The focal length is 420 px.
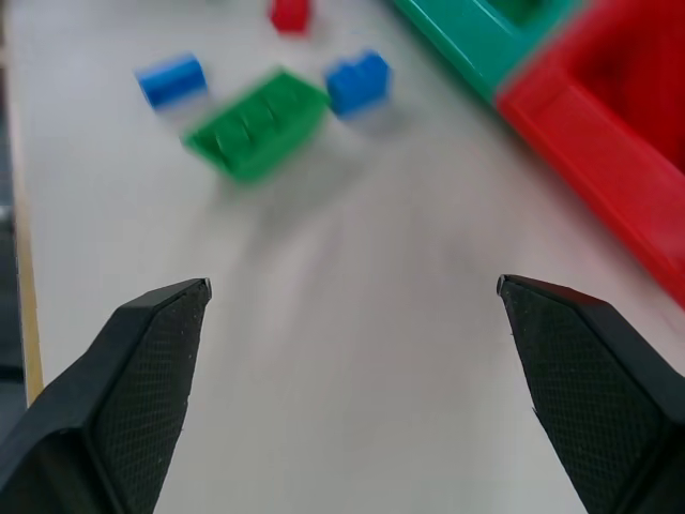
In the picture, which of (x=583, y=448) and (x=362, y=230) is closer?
(x=583, y=448)

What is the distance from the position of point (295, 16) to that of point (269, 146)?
115mm

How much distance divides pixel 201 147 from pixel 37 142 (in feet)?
0.315

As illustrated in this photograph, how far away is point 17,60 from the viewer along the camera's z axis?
0.779 feet

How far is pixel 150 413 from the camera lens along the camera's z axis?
0.223 feet

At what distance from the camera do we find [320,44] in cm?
25.8

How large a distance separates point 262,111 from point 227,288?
7.9 centimetres

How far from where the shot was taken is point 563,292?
3.24 inches

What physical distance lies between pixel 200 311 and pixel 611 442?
0.081 metres

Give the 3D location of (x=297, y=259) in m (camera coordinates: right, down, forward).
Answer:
(-0.017, 0.002, 0.181)

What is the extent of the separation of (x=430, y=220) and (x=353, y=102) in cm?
7.6

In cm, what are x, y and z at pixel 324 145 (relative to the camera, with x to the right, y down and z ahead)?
(-0.6, -5.6, 21.4)

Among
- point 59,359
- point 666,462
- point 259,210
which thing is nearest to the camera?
point 666,462

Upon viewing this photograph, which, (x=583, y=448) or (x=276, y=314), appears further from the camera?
(x=276, y=314)

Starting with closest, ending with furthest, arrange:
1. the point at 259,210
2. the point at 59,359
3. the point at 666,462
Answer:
the point at 666,462 → the point at 59,359 → the point at 259,210

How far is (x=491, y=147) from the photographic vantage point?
0.214 meters

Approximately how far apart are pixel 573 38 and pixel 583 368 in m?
0.158

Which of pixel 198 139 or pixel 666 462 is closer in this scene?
pixel 666 462

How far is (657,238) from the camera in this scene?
155 millimetres

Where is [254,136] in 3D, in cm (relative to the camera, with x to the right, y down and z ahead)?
(-3.5, -5.1, 18.1)

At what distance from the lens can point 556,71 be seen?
17.6 centimetres

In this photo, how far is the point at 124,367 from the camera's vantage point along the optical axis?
6.2 centimetres

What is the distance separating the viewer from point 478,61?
0.200 meters
